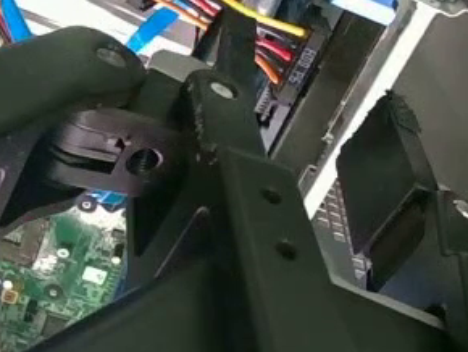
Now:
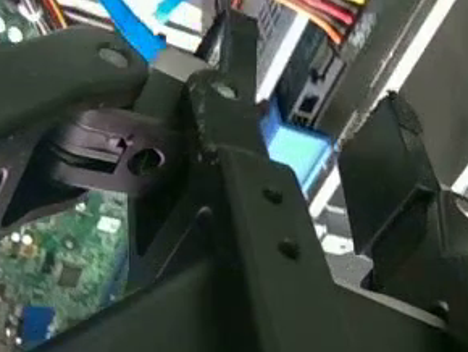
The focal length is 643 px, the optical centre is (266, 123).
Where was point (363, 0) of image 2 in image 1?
[304, 34]
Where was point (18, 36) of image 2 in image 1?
out of view
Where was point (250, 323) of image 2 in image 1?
on the gripper
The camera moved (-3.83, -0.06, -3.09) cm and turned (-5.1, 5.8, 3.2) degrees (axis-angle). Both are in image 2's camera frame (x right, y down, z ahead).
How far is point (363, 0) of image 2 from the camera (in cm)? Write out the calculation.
Match in image 1: (304, 34)
Lens distortion: small
With the camera's turn undone = (304, 34) rotated by (5.1, -5.8, -3.2) degrees = (232, -25)
Parallax in x = 232 - 363 = -131 px
Pixels from centre = 232 - 266 = -34 px
Depth = (focal length * move right - pixels from centre * move ahead) / parallax = (643 * (-3.83) - (-34) * (-3.09)) / (-131) = (-2462.69 - 105.06) / (-131) = -2567.75 / (-131) = 19.6 cm
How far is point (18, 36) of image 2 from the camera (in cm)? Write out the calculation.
Match in image 1: out of view, so can't triangulate
Estimated depth ~ 33.0 cm
